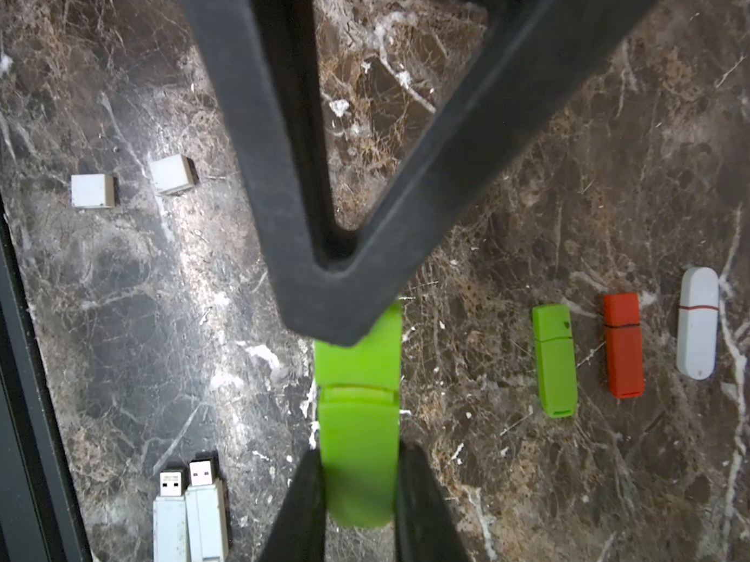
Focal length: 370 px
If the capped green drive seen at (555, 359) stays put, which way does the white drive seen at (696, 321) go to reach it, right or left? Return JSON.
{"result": "left"}
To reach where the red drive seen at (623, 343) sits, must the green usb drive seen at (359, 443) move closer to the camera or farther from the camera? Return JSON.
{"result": "farther"}
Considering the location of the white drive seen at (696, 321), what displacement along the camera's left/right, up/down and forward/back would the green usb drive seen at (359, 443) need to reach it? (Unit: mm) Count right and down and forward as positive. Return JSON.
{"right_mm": 191, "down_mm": -6, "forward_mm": 125}
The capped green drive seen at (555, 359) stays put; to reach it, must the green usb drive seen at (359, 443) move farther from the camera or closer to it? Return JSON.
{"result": "farther"}
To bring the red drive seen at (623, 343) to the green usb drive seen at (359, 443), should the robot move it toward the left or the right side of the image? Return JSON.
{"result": "left"}
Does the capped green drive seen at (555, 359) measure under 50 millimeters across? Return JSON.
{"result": true}
